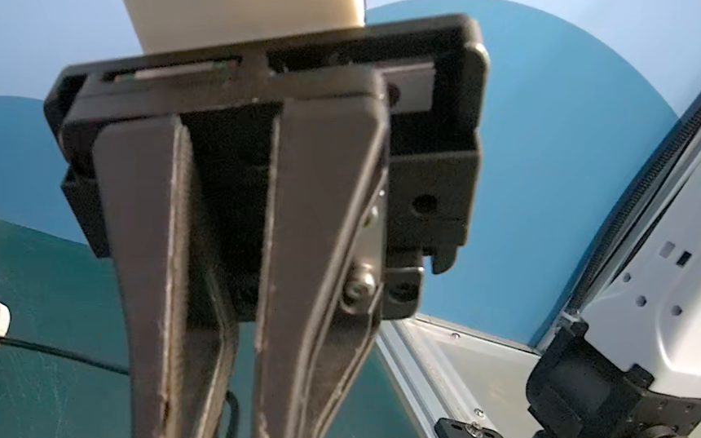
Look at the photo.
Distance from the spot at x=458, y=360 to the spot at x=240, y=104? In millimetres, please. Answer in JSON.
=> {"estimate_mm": 552}
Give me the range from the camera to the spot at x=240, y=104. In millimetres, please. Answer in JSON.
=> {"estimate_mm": 118}
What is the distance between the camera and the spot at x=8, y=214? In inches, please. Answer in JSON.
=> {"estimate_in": 18.2}
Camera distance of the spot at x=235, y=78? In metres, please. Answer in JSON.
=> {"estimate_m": 0.123}
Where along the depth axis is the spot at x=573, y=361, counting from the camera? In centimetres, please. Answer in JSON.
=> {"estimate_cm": 39.5}
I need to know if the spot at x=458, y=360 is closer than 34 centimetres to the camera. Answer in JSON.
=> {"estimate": false}
